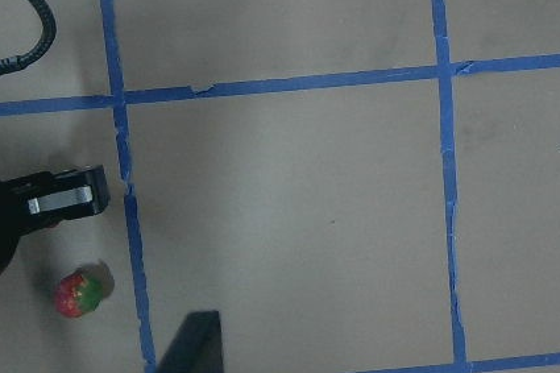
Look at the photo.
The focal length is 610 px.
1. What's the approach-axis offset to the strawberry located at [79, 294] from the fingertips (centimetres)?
26.9cm in the pointing direction.
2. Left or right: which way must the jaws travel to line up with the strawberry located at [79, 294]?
Hmm, left.
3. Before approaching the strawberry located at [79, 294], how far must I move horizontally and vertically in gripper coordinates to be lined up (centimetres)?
Move the gripper 21.6cm left and 11.0cm down.
